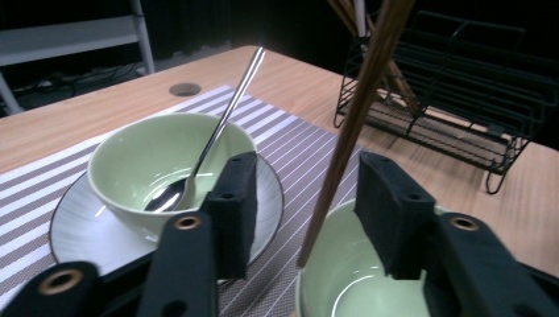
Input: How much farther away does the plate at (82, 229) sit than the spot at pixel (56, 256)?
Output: 38 millimeters
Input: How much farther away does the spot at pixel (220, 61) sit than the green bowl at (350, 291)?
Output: 368 millimeters
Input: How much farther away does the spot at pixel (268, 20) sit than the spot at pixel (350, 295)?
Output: 1237 millimeters
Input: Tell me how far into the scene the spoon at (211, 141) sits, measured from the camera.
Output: 254 millimeters
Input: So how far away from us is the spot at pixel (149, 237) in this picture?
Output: 207 millimeters
